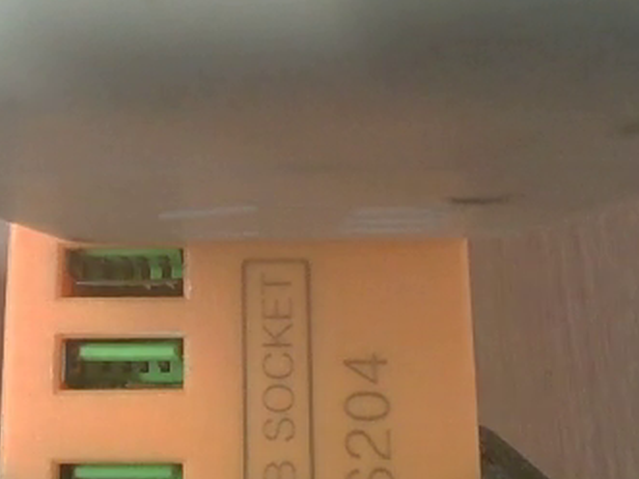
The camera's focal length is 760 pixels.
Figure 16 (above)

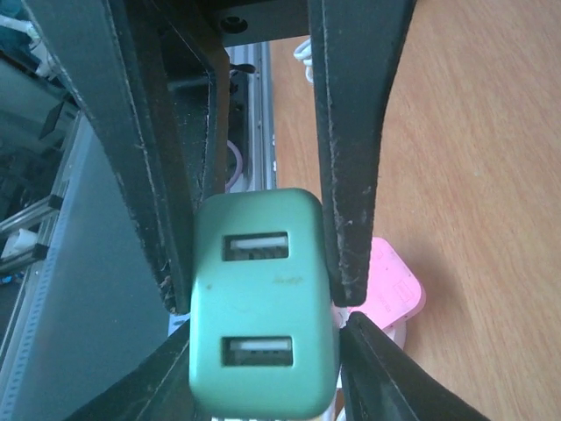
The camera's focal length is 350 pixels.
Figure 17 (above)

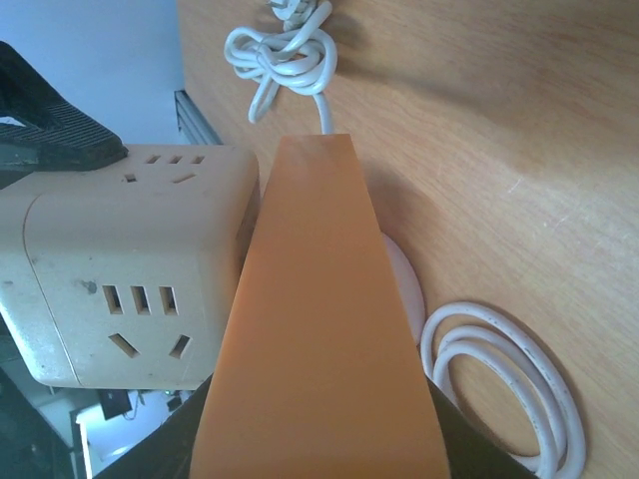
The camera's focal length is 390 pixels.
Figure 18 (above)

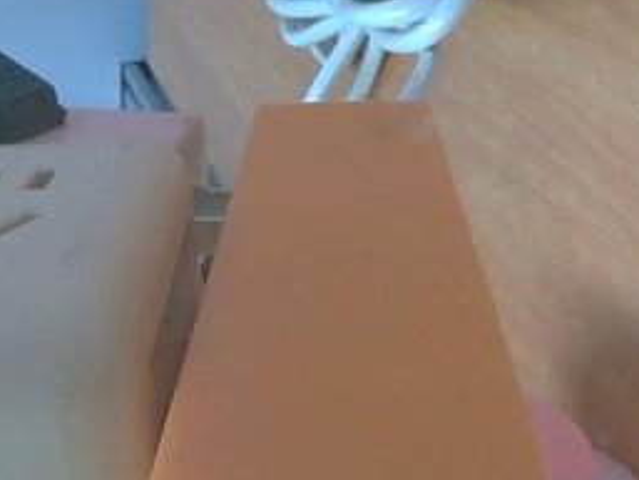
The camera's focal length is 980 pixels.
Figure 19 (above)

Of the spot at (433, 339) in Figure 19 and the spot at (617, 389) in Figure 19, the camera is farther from the spot at (617, 389) in Figure 19.
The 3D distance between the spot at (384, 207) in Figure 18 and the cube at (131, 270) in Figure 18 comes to 0.209 metres.
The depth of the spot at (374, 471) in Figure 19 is 0.081 metres.
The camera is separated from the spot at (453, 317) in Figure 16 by 0.088 metres.
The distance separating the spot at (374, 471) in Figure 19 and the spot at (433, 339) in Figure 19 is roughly 0.023 metres.
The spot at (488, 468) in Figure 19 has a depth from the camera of 0.083 metres.
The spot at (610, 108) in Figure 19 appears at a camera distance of 0.269 metres.
